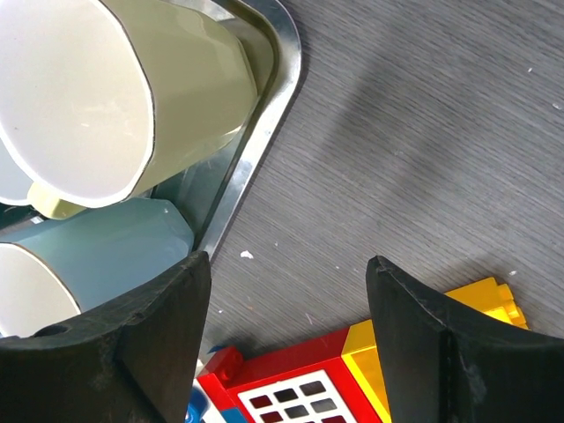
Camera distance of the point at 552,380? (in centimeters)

4.6 centimeters.

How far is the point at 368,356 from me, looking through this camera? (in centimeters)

Looks like 22.8 centimeters.

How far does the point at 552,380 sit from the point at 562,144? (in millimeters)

It's about 177 millimeters.

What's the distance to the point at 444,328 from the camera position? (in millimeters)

It's 75 millimeters away.

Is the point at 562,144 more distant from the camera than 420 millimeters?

No

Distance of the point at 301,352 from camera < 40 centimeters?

Yes

